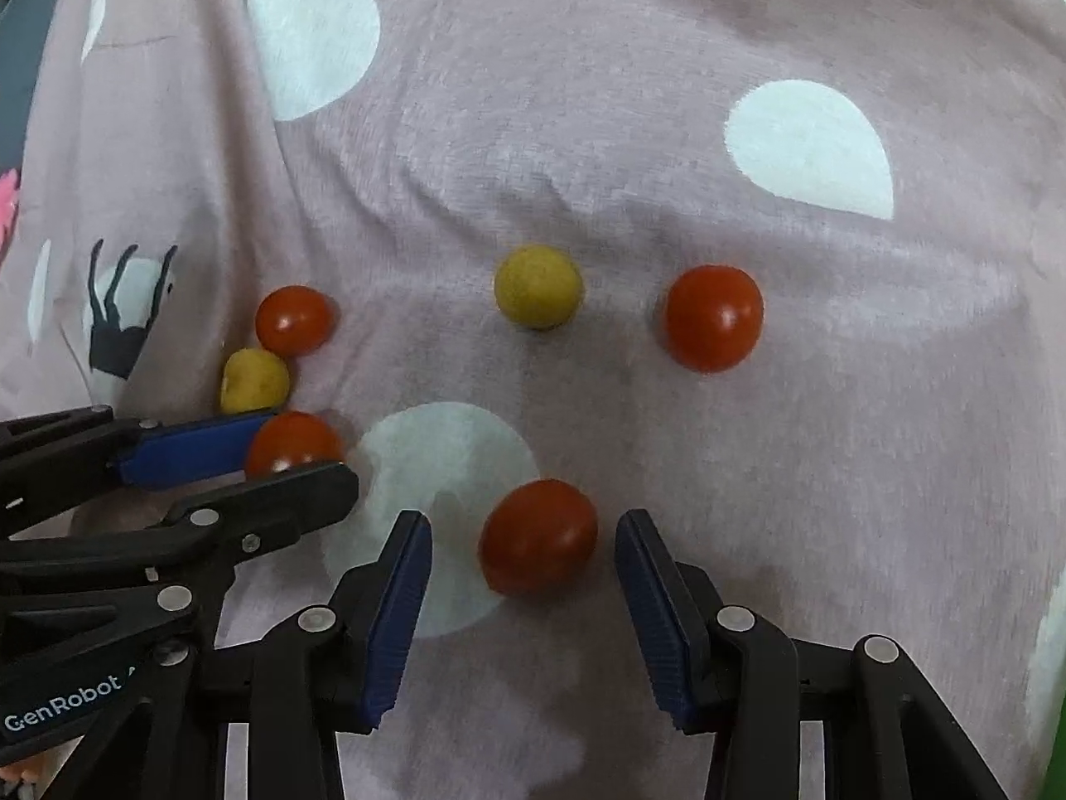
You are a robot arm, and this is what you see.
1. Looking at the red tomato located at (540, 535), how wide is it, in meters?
0.028
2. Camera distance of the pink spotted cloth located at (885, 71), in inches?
4.9
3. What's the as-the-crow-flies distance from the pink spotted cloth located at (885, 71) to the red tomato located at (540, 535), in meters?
0.198
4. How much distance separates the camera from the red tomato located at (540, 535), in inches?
4.3
